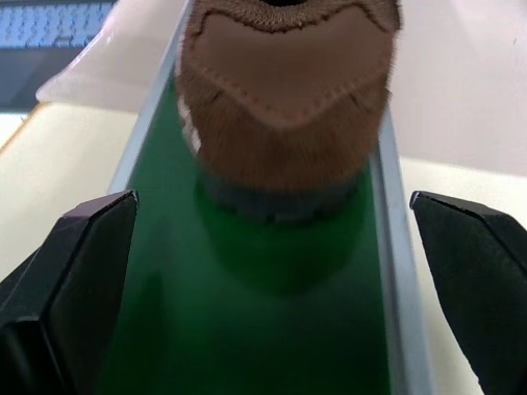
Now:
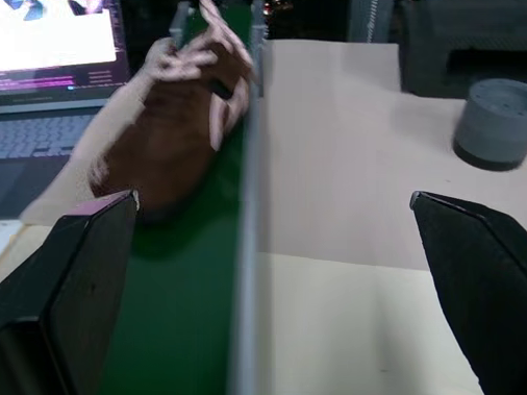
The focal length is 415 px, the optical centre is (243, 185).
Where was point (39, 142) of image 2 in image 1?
[62, 30]
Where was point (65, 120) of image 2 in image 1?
[92, 7]
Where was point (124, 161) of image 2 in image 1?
moved
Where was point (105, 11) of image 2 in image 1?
out of view
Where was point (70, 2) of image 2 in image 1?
out of view
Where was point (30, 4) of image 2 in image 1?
out of view
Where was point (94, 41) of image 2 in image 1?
out of view
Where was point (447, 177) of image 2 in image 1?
out of view
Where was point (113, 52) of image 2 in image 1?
out of view
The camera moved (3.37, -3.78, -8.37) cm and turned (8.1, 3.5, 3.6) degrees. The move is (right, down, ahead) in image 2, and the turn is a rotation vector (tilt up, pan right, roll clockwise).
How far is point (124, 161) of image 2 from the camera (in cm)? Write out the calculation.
Match in image 1: it moved, so can't triangulate
Depth ≈ 25.5 cm
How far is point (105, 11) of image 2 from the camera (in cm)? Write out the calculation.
Match in image 1: out of view, so can't triangulate
Depth ≈ 57.1 cm
